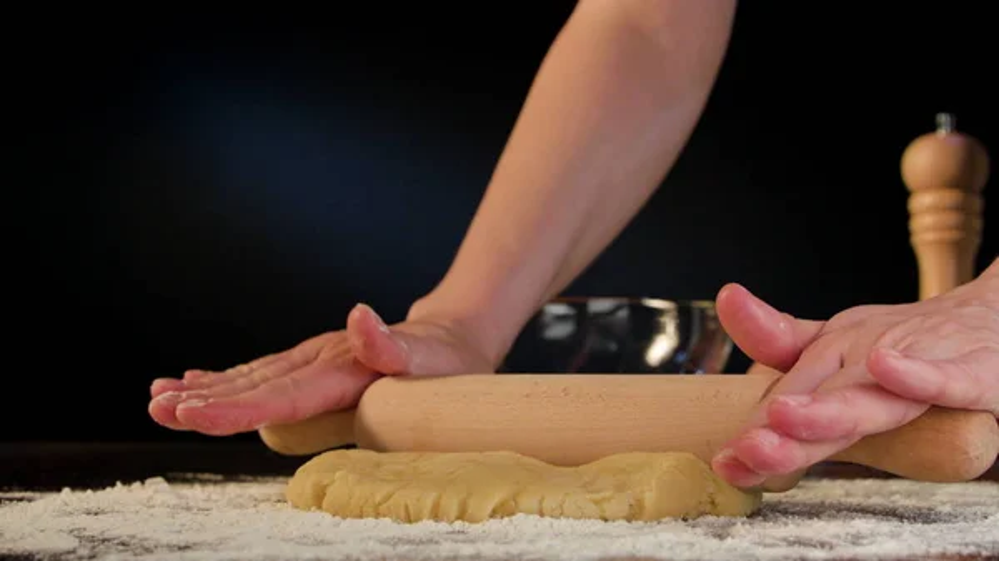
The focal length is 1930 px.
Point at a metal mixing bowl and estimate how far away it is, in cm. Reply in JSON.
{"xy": [621, 338], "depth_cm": 142.8}
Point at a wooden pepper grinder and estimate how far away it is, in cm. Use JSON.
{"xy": [944, 205], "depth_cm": 150.7}
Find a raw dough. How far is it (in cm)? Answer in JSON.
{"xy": [511, 486], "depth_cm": 100.8}
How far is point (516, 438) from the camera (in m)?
1.11
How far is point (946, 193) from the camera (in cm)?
149.9
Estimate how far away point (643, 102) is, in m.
1.38
